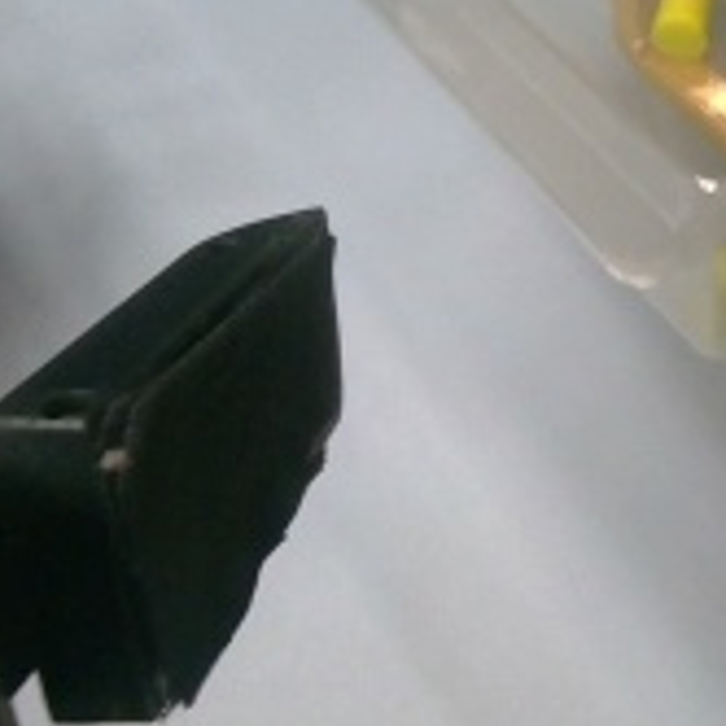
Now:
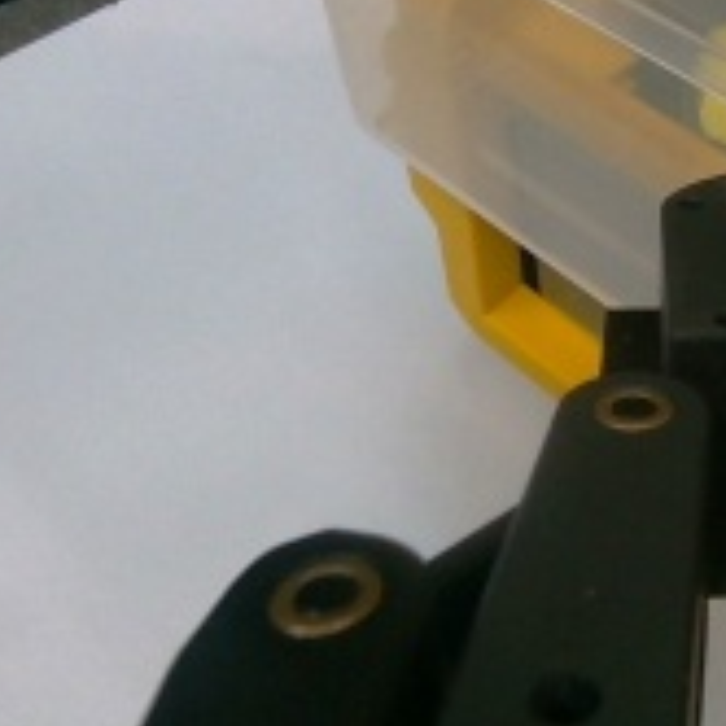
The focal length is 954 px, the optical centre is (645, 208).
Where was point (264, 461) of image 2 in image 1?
[471, 155]
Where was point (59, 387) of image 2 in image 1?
[325, 87]
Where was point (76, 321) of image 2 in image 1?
[334, 39]
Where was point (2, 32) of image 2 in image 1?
out of view
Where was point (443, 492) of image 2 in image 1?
hidden
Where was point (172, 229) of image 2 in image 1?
out of view
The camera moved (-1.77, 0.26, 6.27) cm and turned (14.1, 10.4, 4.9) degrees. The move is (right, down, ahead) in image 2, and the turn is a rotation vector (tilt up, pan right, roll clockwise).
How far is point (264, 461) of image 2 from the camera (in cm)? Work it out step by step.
Match in image 1: (471, 155)
Lens distortion: small
With the camera's turn undone = (471, 155) rotated by (-14.1, -10.4, -4.9) degrees = (284, 420)
Shift in y = 420 - 461 = -41 px
Pixels from centre = 420 - 208 = 212 px
Depth = (focal length × move down - pixels from centre × move ahead) / shift = (954 × 0.26 - 212 × 6.27) / (-41) = (248.04 - 1329.24) / (-41) = -1081.2 / (-41) = 26.4 cm
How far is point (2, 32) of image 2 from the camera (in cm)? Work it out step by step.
Match in image 1: out of view, so can't triangulate
Estimated depth ≈ 110.6 cm
